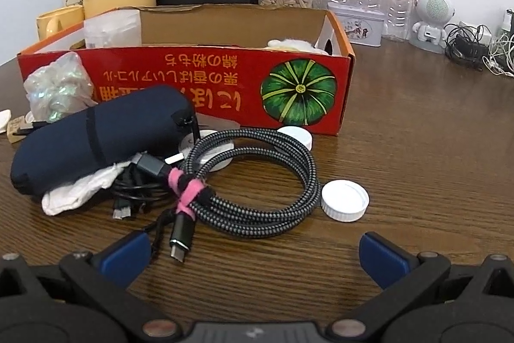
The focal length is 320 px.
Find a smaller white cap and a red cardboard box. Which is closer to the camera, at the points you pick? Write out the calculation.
Smaller white cap: at (345, 200), depth ≈ 19.1 cm
Red cardboard box: at (208, 51), depth ≈ 23.5 cm
Comparison: 19.1 < 23.5
Closer: smaller white cap
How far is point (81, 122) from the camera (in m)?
0.199
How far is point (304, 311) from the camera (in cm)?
14.1
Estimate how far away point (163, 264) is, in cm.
16.1
